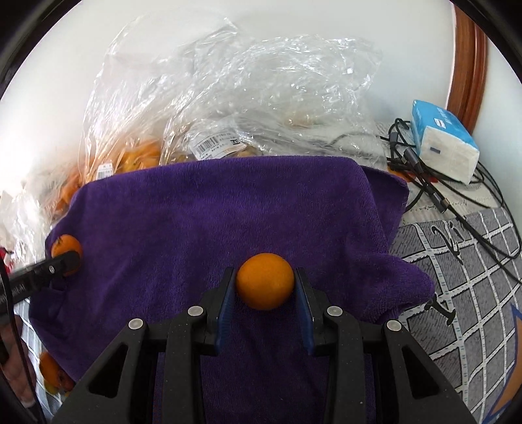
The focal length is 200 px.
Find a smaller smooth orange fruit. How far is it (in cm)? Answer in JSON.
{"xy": [265, 279], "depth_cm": 10.0}
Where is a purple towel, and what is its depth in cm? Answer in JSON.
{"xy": [158, 234], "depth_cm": 16.2}
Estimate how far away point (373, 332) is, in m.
0.065
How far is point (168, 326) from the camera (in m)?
0.070
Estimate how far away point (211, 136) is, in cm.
18.5
